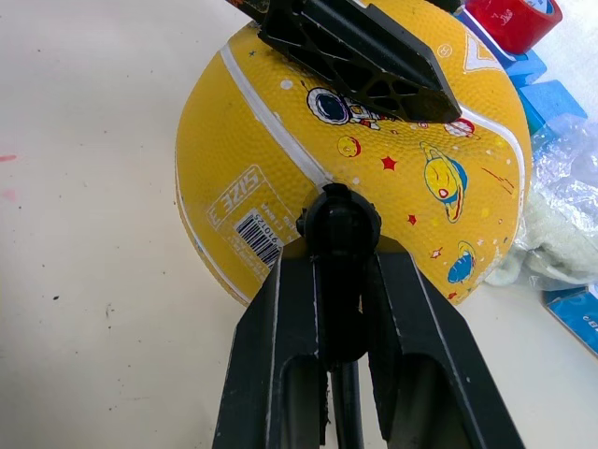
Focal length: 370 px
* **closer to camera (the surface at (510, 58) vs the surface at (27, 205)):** The surface at (27, 205).
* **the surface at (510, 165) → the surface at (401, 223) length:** 2.2 inches.
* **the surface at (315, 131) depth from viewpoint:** 4.5 inches.
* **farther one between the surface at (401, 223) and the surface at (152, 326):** The surface at (152, 326).
